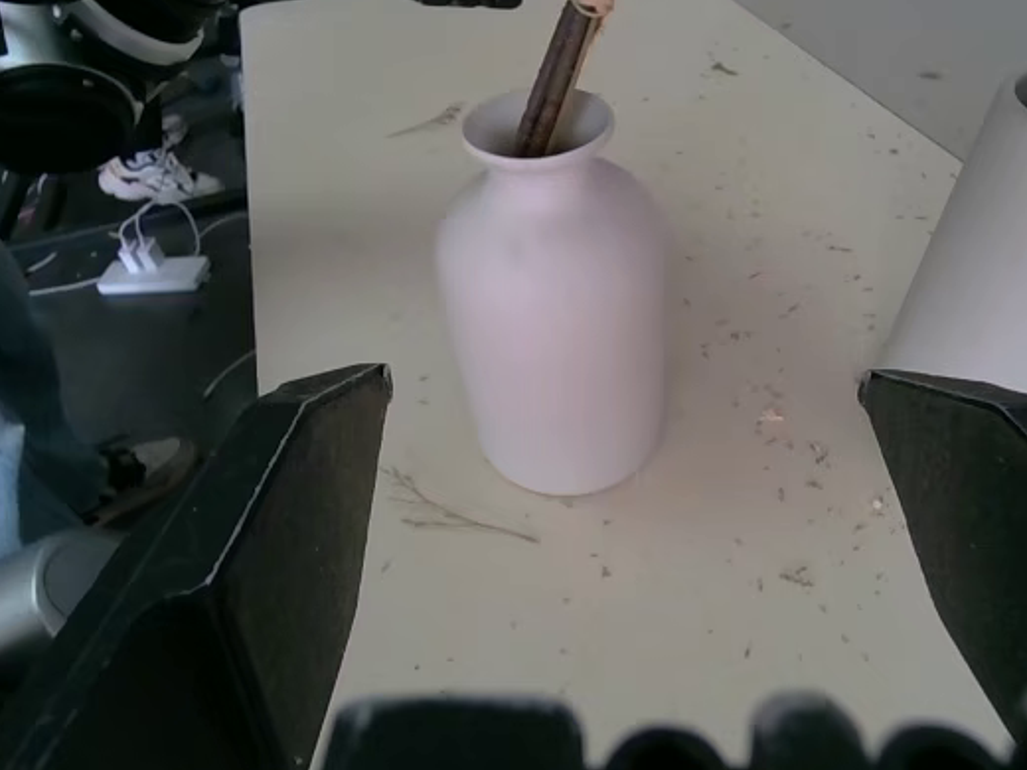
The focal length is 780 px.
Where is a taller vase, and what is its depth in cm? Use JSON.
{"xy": [553, 243], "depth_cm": 22.9}
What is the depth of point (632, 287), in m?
0.244
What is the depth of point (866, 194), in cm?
43.1
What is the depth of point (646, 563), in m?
0.278
